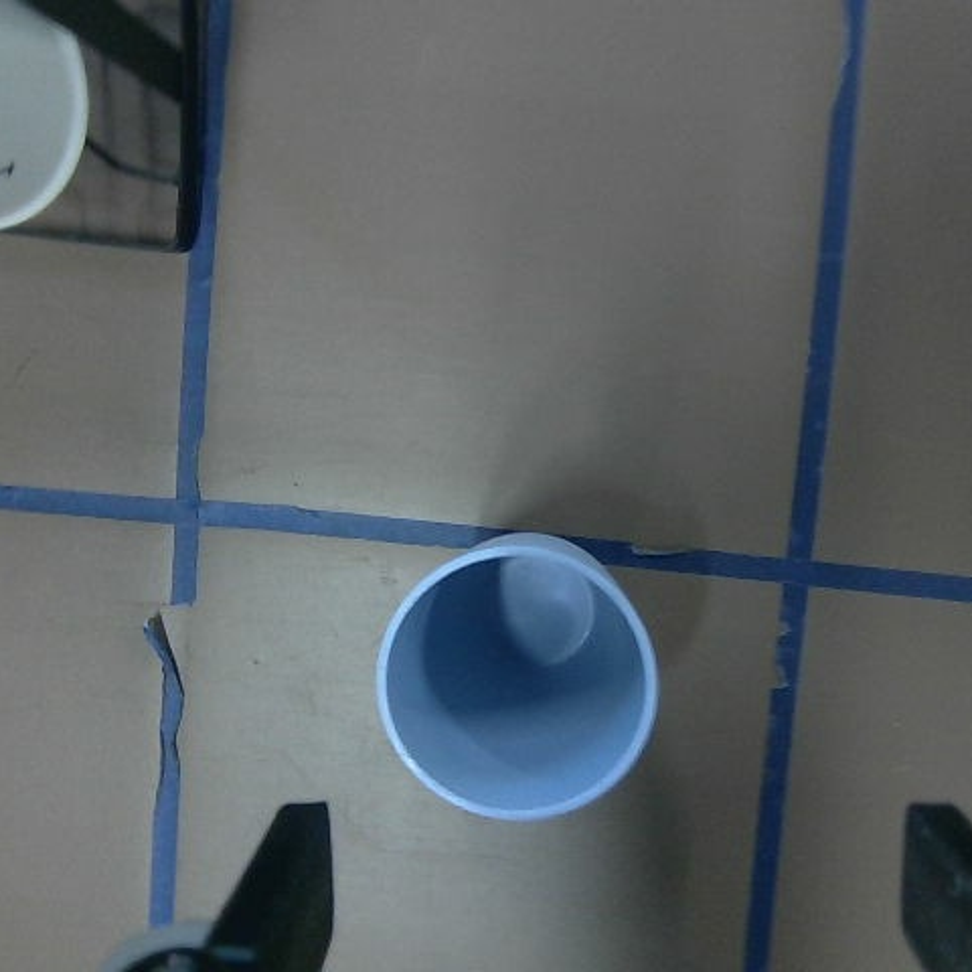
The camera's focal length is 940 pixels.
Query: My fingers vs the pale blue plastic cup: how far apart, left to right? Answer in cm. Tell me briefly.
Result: It's 2.2cm to the left.
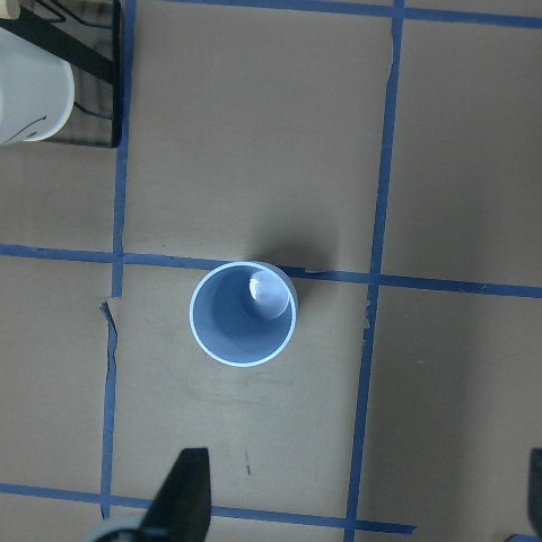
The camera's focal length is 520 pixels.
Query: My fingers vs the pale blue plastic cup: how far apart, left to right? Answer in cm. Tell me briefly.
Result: It's 9.0cm to the left.
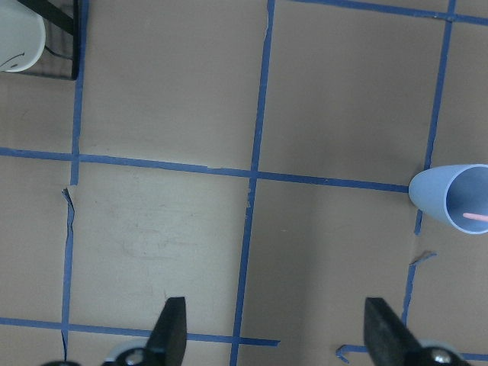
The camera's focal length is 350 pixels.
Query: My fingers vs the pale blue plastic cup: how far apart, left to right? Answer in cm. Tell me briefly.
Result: It's 27.2cm to the right.
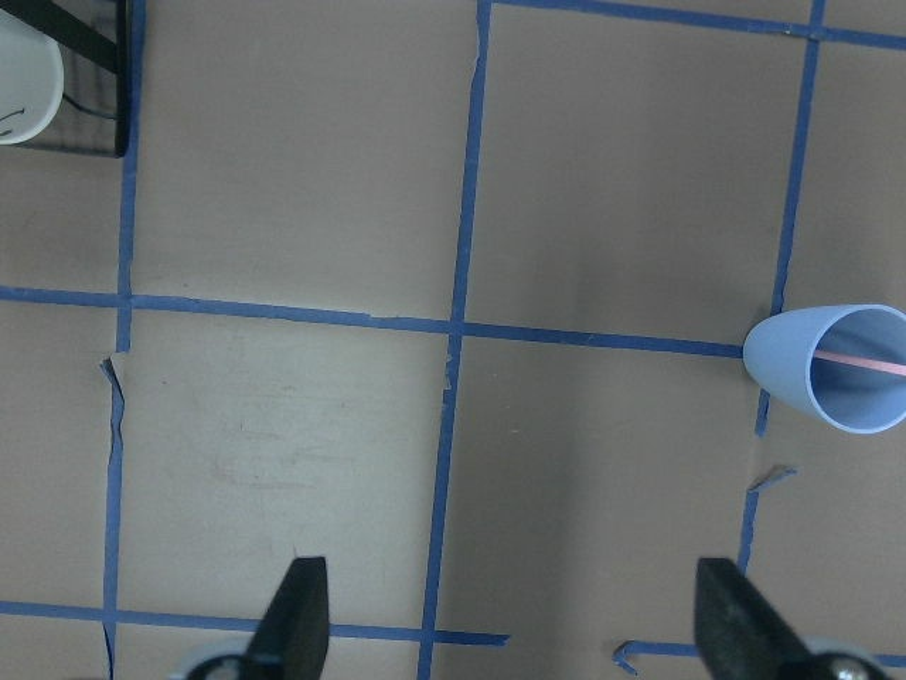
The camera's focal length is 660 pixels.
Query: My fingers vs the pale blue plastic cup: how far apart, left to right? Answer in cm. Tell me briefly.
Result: It's 25.4cm to the right.
